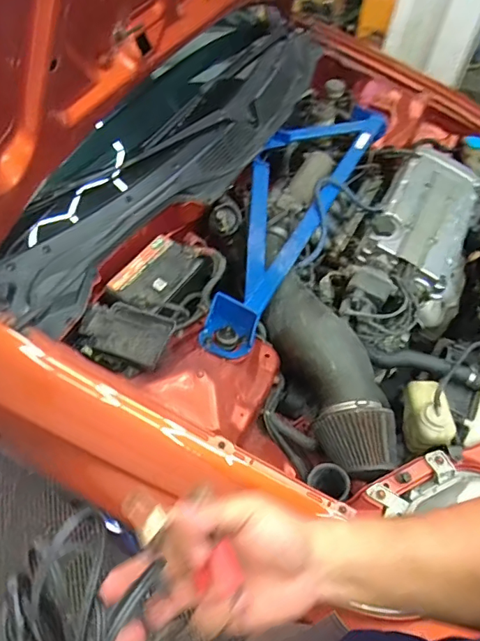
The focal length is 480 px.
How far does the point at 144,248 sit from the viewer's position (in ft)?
3.62

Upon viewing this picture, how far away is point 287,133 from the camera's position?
1.35 metres

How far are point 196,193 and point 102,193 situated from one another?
39.5 cm

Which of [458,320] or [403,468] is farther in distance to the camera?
[458,320]

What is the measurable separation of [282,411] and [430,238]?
0.57 m

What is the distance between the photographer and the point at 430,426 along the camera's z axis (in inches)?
39.73

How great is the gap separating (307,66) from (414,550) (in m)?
1.54

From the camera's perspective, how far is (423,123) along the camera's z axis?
1.68m

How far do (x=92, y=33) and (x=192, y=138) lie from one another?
1.269 ft

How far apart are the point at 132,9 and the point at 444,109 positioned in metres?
1.15

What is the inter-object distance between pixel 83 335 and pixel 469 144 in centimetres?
139.0

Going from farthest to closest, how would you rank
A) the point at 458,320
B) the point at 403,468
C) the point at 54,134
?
1. the point at 458,320
2. the point at 403,468
3. the point at 54,134

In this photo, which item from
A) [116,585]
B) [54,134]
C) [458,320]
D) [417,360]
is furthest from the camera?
[458,320]

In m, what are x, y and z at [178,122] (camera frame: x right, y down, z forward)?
(-0.151, -0.490, 1.190)

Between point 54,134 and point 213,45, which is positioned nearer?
point 54,134

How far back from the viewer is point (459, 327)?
1513 mm

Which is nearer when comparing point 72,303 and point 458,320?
point 72,303

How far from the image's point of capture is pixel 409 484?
0.89m

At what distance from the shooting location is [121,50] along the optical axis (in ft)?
3.03

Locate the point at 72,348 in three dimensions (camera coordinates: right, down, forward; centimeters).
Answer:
(-32.3, 5.4, 92.5)

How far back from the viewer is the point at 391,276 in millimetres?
1156

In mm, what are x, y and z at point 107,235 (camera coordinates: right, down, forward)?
(-290, -185, 1048)

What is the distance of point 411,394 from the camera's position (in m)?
1.09
